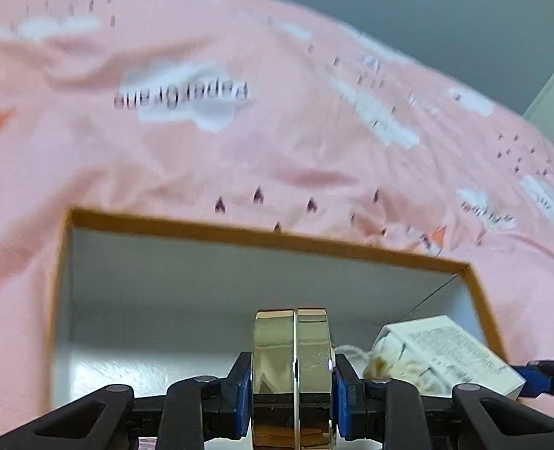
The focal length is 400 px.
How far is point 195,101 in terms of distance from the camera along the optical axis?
47.9 centimetres

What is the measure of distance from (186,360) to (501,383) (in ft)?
0.680

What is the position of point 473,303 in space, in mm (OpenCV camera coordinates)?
(156, 59, 288)

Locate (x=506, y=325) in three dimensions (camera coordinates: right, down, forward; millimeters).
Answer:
(218, 92, 330)

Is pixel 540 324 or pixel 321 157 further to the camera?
pixel 321 157

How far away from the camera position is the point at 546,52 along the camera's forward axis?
1.932 meters

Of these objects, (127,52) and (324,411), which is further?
(127,52)

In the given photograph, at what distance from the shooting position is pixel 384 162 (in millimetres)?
560

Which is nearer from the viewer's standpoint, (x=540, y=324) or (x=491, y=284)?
(x=540, y=324)

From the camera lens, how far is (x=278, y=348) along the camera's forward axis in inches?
5.11

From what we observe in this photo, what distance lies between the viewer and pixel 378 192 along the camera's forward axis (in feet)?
1.552

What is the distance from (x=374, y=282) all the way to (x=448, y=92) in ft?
3.080

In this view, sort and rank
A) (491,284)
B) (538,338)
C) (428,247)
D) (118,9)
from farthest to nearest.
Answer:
1. (118,9)
2. (428,247)
3. (491,284)
4. (538,338)

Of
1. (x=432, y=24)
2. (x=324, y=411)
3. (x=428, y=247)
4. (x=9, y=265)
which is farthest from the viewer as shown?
(x=432, y=24)

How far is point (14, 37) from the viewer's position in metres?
0.405

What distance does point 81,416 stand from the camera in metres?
0.077

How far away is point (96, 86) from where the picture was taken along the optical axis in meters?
0.448

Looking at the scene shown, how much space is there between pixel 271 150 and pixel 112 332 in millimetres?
276

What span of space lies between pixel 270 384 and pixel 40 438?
7.4cm

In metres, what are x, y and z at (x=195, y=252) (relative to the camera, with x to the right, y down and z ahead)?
(-0.047, 0.015, 0.231)

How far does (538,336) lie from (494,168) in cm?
59.7

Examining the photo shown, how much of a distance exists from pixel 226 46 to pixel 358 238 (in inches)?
12.40

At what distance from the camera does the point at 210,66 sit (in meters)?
0.489
